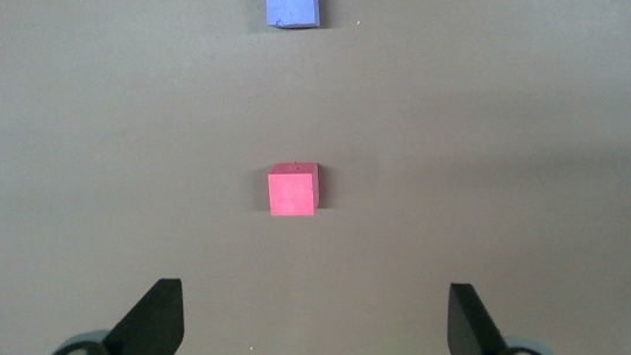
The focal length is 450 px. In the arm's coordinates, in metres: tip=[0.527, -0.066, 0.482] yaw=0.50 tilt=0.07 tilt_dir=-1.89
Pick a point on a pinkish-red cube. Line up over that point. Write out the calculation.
Pinkish-red cube: pixel (293, 191)
Where the gripper would land: (356, 134)
Gap right in the picture: about -0.082 m
Gap up in the picture: about -0.069 m
Picture right, in the arm's axes = (cos(yaw), sin(yaw)) = (cos(0.50), sin(0.50)) = (0.878, 0.479)
Picture up, in the arm's axes = (-sin(yaw), cos(yaw)) = (-0.479, 0.878)
Move = gap right * picture right + gap up * picture up = -0.082 * (0.878, 0.479) + (-0.069) * (-0.479, 0.878) = (-0.039, -0.100) m
New position = tip + move = (0.527, -0.066) + (-0.039, -0.100) = (0.488, -0.166) m
Distance to move = sqrt((-0.039)^2 + (-0.100)^2) = 0.107 m
Lined up already (within 0.02 m)? 0.107 >= 0.02, so no
